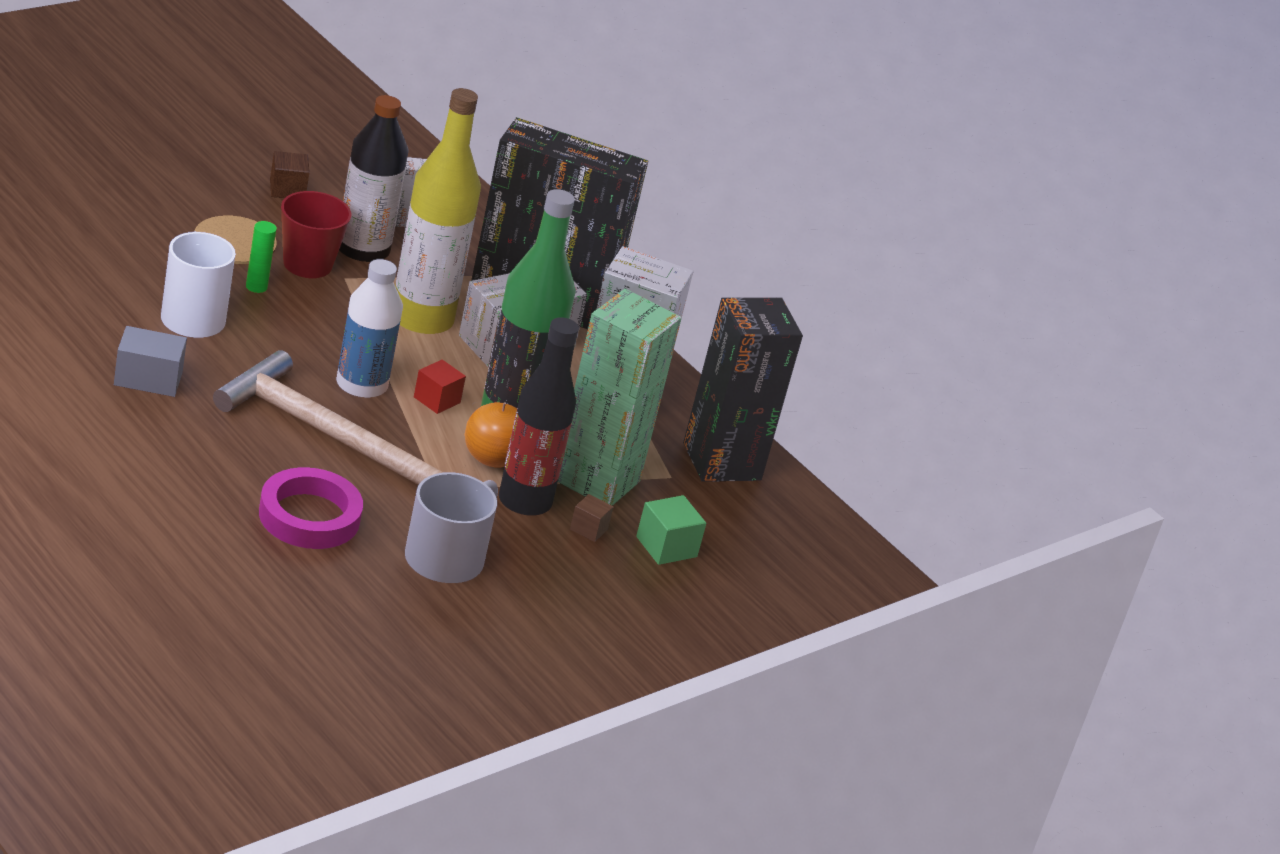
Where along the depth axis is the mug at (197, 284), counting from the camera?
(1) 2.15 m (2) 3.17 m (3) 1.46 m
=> 2
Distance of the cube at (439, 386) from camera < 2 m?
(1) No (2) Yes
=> 1
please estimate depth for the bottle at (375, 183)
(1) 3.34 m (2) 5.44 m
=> 1
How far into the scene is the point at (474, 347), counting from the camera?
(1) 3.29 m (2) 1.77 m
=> 1
